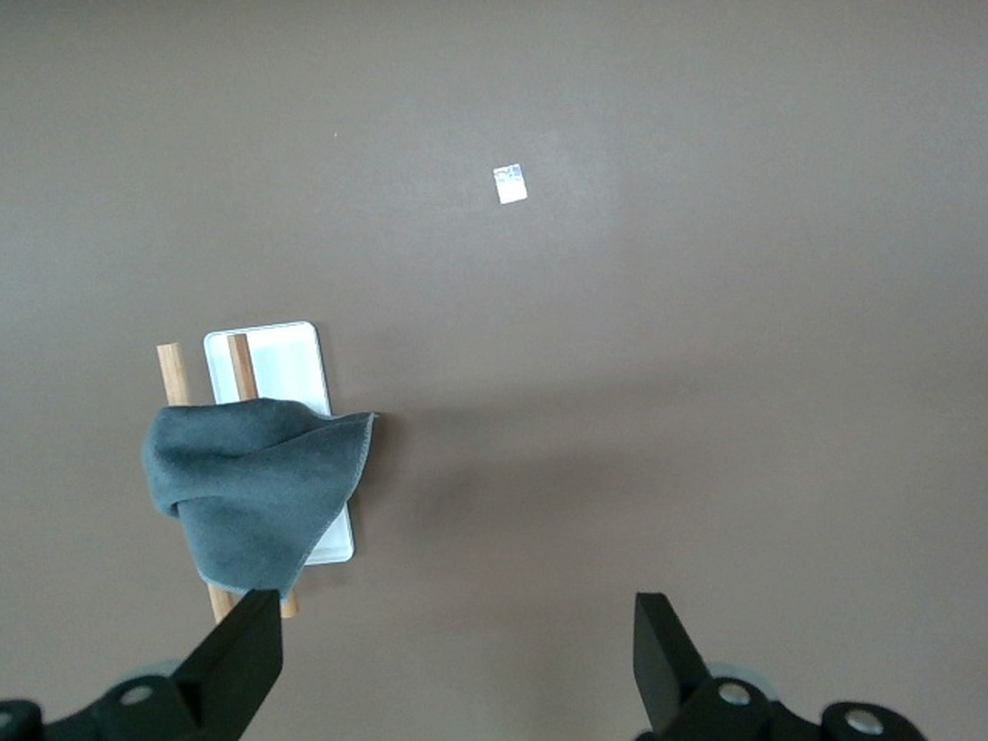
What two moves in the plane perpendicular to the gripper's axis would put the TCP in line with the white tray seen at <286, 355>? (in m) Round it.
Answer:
The in-plane displacement from the gripper axis to the white tray seen at <286, 355> amounts to 0.19 metres left and 0.05 metres up.
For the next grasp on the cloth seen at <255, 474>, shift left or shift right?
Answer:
Relative to my fingers, the cloth seen at <255, 474> is on my left.
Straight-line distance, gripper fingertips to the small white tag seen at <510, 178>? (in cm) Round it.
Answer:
The distance from the fingertips to the small white tag seen at <510, 178> is 44 centimetres.
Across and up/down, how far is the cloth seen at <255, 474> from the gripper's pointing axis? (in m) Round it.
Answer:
To center the cloth seen at <255, 474> on the tool axis, the gripper moves 0.17 metres left and 0.04 metres down.
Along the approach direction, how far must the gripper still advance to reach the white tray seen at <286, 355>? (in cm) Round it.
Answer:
Along the tool axis, the white tray seen at <286, 355> sits beyond the tool tip by 40 centimetres.
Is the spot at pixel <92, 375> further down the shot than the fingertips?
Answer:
No.
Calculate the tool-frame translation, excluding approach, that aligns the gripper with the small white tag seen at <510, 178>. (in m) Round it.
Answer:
The in-plane displacement from the gripper axis to the small white tag seen at <510, 178> amounts to 0.02 metres right and 0.21 metres up.
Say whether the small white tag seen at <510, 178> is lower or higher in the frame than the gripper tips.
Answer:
In the frame, the small white tag seen at <510, 178> appears higher than the gripper tips.
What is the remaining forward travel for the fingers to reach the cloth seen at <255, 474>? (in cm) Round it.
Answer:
Projected onto the approach axis, the distance from the fingertips to the cloth seen at <255, 474> comes to 28 centimetres.
